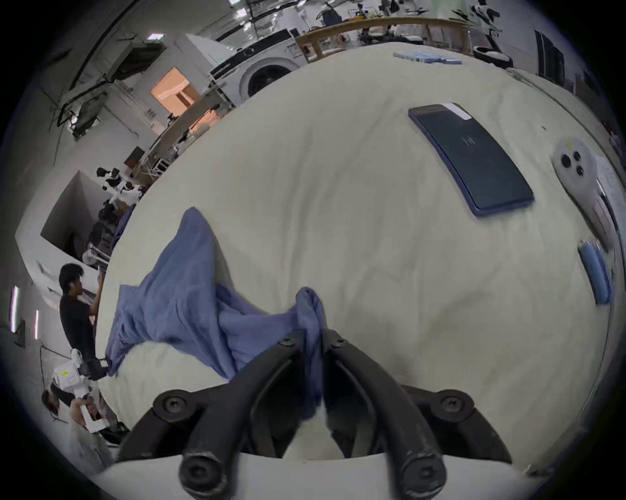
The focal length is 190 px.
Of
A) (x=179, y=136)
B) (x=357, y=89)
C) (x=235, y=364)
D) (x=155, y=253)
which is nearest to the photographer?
(x=235, y=364)

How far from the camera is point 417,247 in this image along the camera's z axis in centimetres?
11.4

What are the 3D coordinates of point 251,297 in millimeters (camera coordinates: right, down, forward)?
(-54, 42, 156)

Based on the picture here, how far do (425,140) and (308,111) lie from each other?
0.214 meters

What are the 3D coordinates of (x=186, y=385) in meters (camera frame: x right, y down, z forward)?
(-0.153, 0.165, 0.150)

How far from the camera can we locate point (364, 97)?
221mm

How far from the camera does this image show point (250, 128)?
344mm

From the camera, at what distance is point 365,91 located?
0.228 meters

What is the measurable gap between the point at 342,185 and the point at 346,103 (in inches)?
7.40

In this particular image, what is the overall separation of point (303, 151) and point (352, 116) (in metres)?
0.088

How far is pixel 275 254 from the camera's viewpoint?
164 mm

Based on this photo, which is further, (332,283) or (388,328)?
(332,283)

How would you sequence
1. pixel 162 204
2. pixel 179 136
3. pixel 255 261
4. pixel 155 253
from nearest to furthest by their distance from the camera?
pixel 255 261 < pixel 155 253 < pixel 162 204 < pixel 179 136

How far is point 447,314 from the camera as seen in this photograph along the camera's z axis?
9.0cm

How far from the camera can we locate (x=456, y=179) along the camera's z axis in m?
0.117

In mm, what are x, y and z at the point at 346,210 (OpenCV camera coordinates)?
(28, -33, 150)

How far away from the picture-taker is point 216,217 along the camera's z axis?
0.768 feet

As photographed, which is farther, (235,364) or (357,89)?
(357,89)

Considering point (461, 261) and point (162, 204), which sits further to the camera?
point (162, 204)

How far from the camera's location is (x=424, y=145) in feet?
0.466

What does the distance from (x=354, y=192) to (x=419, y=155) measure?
7.5 centimetres

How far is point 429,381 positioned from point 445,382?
0.43 inches

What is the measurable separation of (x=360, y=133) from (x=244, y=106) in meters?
0.647
